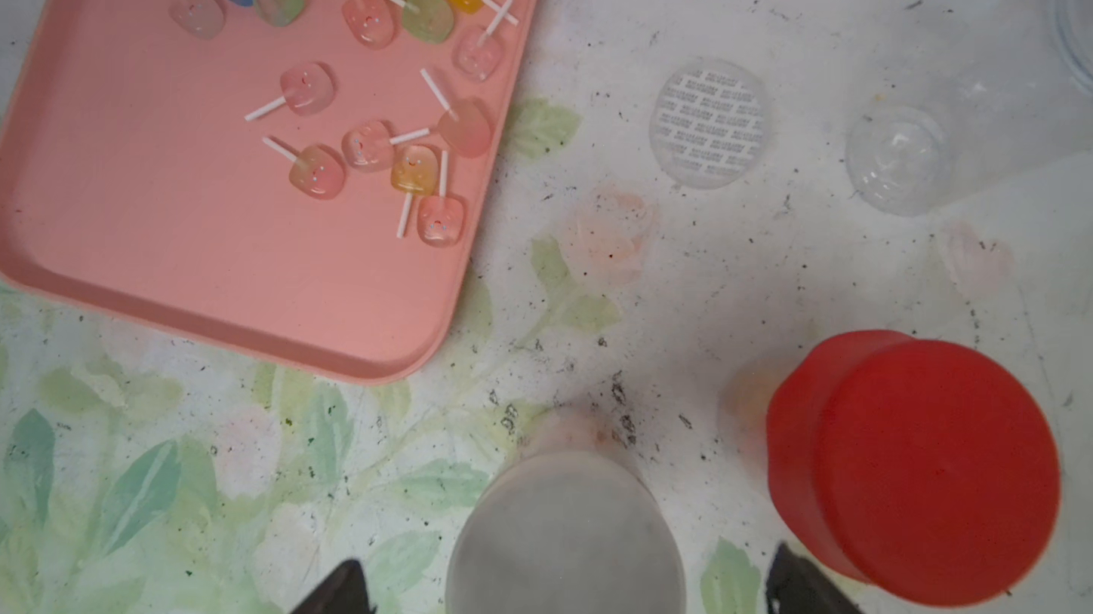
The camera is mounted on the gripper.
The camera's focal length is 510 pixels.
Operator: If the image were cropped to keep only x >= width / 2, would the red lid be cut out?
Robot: no
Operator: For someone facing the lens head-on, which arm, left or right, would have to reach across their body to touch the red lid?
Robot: right
